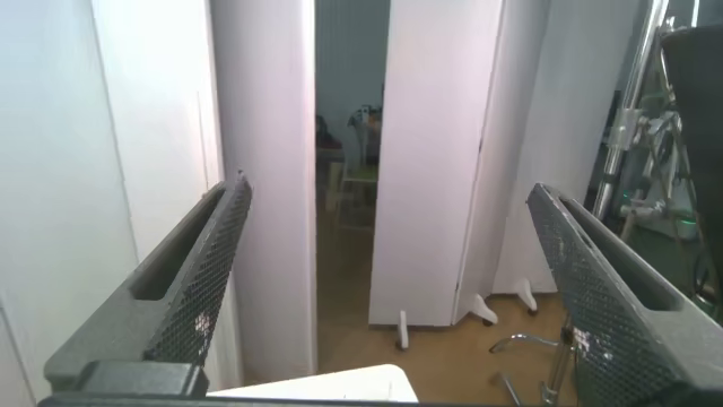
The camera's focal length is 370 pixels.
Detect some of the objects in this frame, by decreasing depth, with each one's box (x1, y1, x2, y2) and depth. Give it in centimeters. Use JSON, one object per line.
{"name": "chrome chair base", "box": [489, 334, 558, 353], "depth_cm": 165.7}
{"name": "white folding partition", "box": [493, 0, 638, 293], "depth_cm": 157.9}
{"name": "white folding partition", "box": [454, 0, 550, 321], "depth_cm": 140.0}
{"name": "white folding partition", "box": [369, 0, 502, 326], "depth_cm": 131.9}
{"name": "white folding partition", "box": [0, 1, 137, 401], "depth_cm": 112.1}
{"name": "metal light stand", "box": [489, 314, 574, 406], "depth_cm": 106.7}
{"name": "white folding partition", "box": [211, 0, 316, 381], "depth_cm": 102.2}
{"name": "white folding partition", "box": [93, 0, 243, 390], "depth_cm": 88.8}
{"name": "metal light stand", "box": [593, 0, 669, 219], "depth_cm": 79.1}

